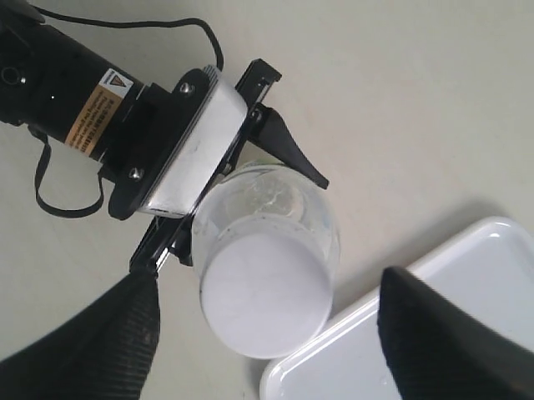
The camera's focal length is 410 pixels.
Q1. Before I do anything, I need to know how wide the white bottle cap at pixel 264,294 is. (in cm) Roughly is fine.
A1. around 4 centimeters

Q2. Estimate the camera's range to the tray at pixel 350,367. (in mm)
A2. around 334 millimeters

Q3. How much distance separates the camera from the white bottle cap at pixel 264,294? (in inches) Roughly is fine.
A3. around 5 inches

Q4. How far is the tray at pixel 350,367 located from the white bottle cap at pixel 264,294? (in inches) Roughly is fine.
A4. around 10 inches

